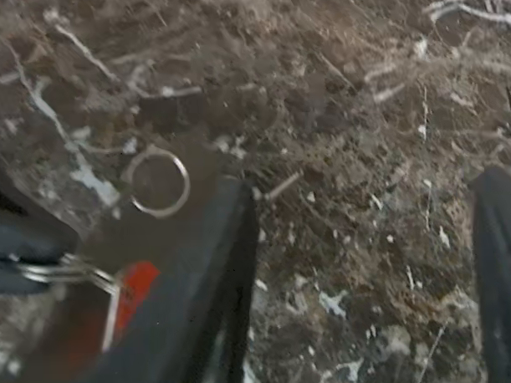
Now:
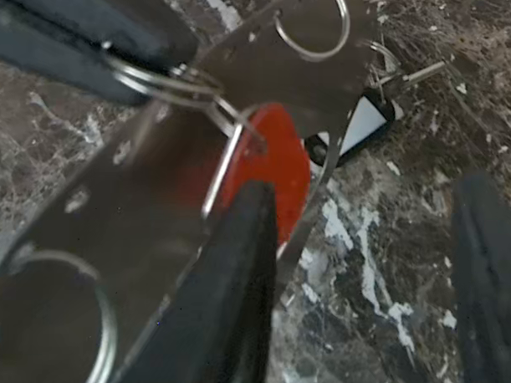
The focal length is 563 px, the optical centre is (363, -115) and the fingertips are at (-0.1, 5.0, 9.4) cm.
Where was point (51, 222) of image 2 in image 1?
out of view
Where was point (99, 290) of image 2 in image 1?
out of view
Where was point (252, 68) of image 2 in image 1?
[118, 239]
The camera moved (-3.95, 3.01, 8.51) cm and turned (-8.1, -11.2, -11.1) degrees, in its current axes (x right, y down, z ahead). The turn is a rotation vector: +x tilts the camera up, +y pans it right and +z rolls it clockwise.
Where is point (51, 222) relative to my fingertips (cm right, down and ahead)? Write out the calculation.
Same point in image 1: out of view, so can't triangulate
Estimated depth ~ 9.0 cm
Right of the camera ~ -5.0 cm
Down from the camera ~ 5.1 cm
From the fingertips = (right, down, depth) - fingertips = (-5.0, 5.1, 9.0) - (-0.1, 5.0, 9.4) = (-4.9, 0.1, -0.4) cm
Between the fingers? maybe
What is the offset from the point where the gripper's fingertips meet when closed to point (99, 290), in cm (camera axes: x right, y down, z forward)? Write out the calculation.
Same point in image 1: out of view, so can't triangulate
Estimated depth ~ 9.1 cm
Right of the camera ~ -4.3 cm
Down from the camera ~ 6.2 cm
From the fingertips = (right, down, depth) - fingertips = (-4.3, 6.2, 9.1) - (-0.1, 5.0, 9.4) = (-4.2, 1.2, -0.3) cm
Between the fingers? maybe
